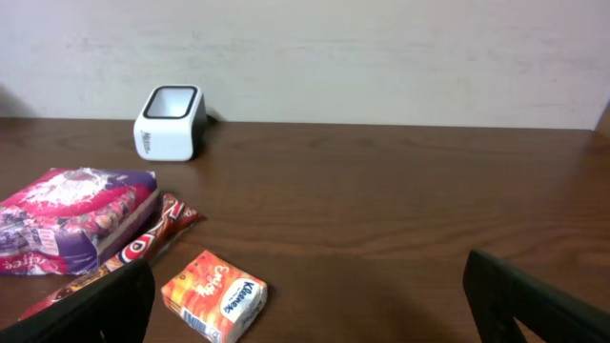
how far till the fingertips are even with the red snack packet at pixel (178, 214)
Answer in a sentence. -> The red snack packet at pixel (178, 214) lies ahead of the gripper tips, along the gripper axis, by 0.206m.
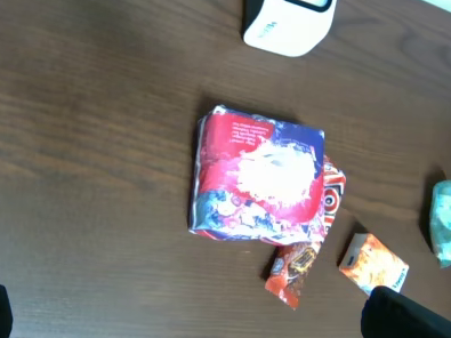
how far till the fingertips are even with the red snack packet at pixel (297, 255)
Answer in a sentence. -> The red snack packet at pixel (297, 255) lies ahead of the gripper tips, along the gripper axis, by 0.241m.
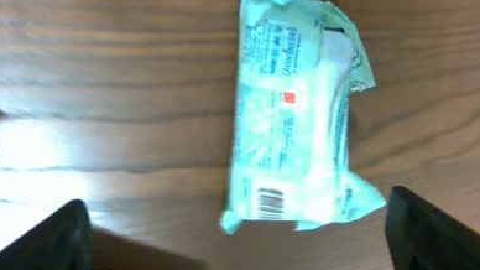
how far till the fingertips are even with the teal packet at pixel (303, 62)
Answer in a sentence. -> The teal packet at pixel (303, 62) lies ahead of the gripper tips, along the gripper axis, by 0.085m.
